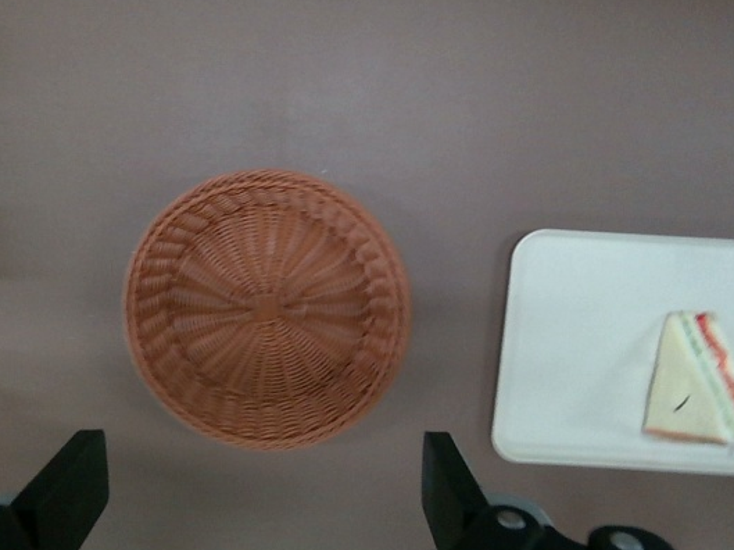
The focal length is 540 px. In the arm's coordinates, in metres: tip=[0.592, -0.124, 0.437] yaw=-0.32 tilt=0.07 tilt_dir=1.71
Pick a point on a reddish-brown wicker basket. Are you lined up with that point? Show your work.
Reddish-brown wicker basket: at (269, 290)
Spot straight below the gripper: (307, 274)
Offset right in the image ~ -0.041 m
Offset up in the image ~ -0.018 m
Image right, in the arm's axes = (cos(yaw), sin(yaw)) = (cos(-0.32), sin(-0.32)) = (0.949, -0.315)
Image up, in the arm's axes = (-sin(yaw), cos(yaw)) = (0.315, 0.949)
Move = offset right * image right + offset up * image up = -0.041 * (0.949, -0.315) + (-0.018) * (0.315, 0.949) = (-0.045, -0.004) m
New position = tip + move = (0.592, -0.124) + (-0.045, -0.004) = (0.547, -0.128) m
Length of the move = sqrt((-0.045)**2 + (-0.004)**2) = 0.045 m
Lined up (within 0.02 m)? 0.045 >= 0.02, so no
